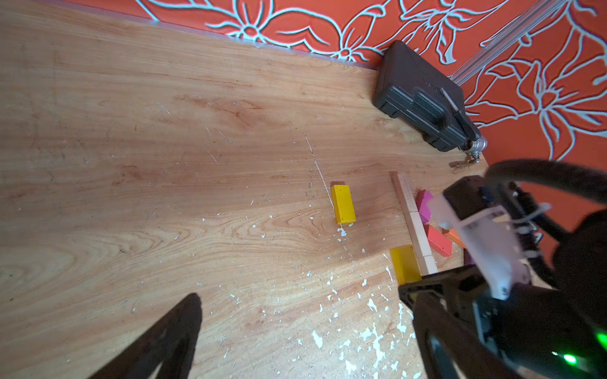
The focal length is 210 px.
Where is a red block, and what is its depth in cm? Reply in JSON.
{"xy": [441, 243], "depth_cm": 40.5}
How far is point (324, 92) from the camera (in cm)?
45.0
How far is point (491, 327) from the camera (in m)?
0.173
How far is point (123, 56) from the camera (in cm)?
30.5
